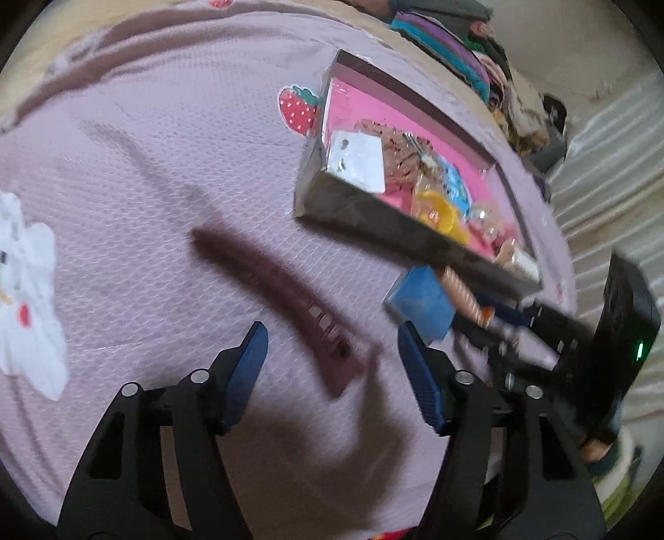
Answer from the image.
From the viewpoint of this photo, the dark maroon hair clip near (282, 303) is 12.5 centimeters away.
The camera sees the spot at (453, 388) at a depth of 6.8 centimeters.
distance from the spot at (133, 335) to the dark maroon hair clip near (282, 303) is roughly 7.6 centimeters
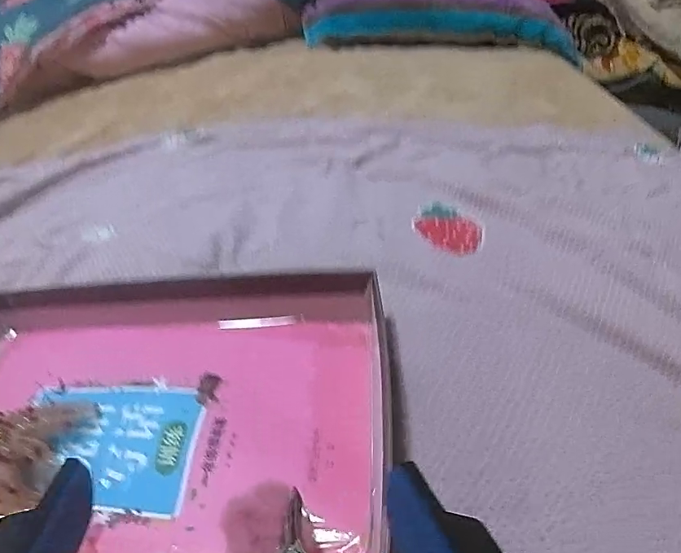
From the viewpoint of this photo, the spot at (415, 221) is 41.3 centimeters away.
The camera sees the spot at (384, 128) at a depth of 58.5 centimeters.
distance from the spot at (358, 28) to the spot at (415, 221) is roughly 78.4 centimeters
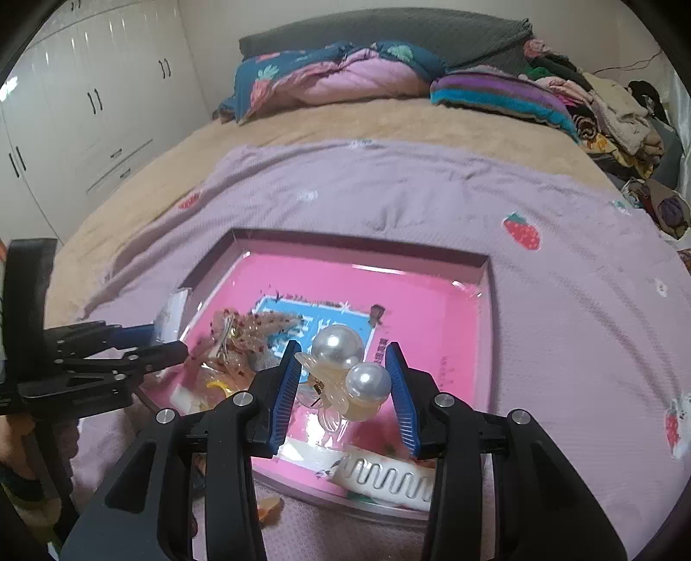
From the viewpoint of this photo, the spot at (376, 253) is 27.0 centimeters away.
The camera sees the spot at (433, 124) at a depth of 62.0 centimeters.
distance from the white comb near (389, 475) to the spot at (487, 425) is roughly 8.8 centimeters
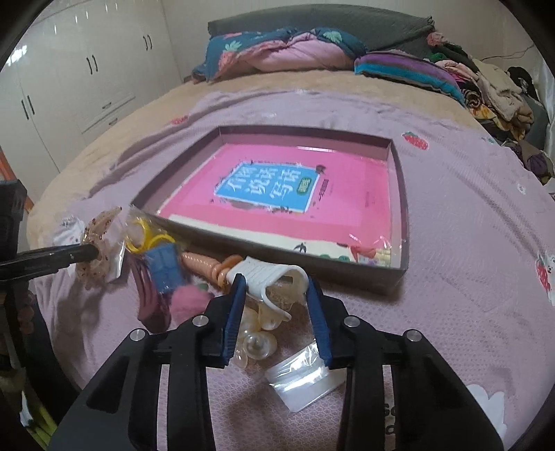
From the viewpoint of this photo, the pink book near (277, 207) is 24.0 centimeters away.
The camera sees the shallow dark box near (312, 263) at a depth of 15.9 centimeters.
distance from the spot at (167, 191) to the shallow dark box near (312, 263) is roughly 23.7 centimeters
